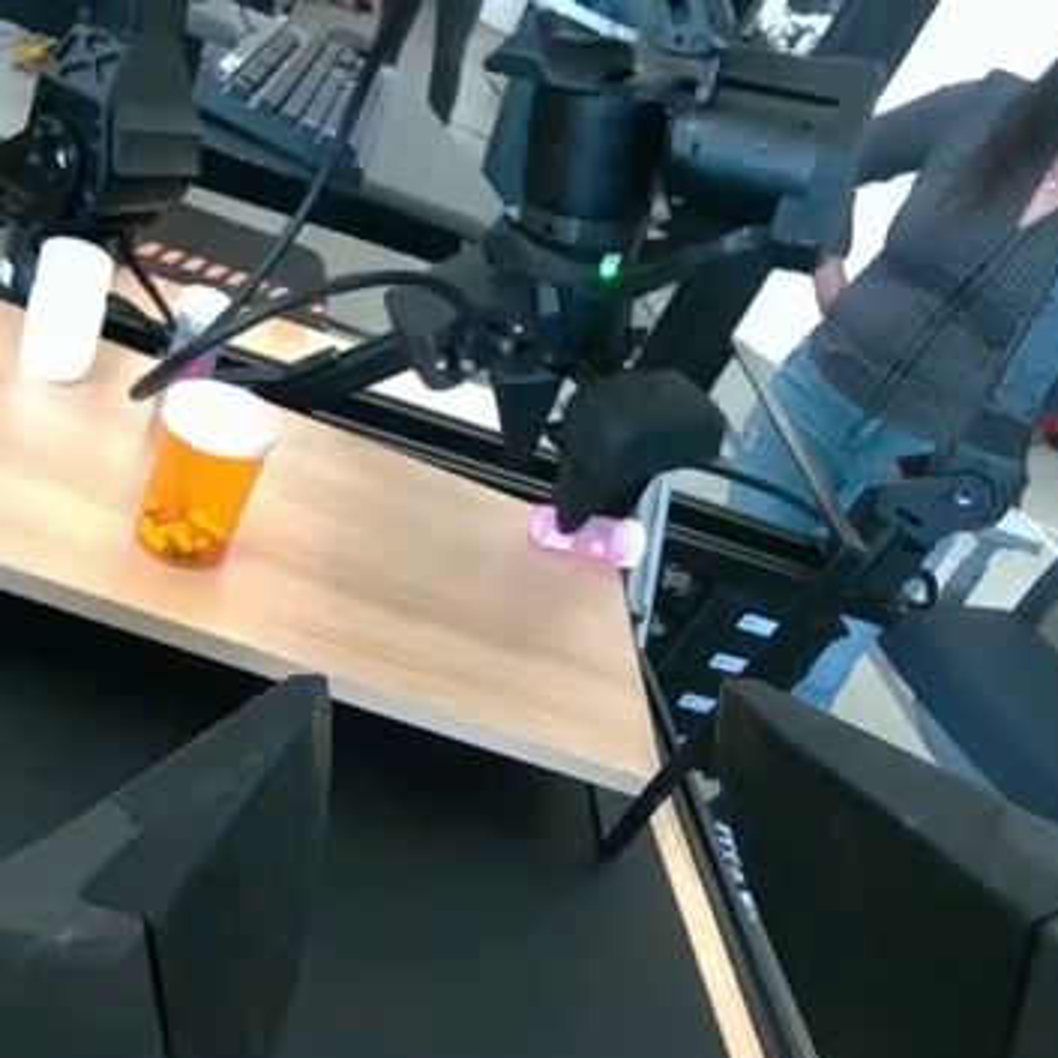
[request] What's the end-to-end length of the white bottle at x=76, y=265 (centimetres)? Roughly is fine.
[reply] Around 7 centimetres
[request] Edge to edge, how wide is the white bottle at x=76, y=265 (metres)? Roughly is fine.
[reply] Around 0.03 metres
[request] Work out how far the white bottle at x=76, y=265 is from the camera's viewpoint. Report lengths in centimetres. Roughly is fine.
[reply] Around 45 centimetres
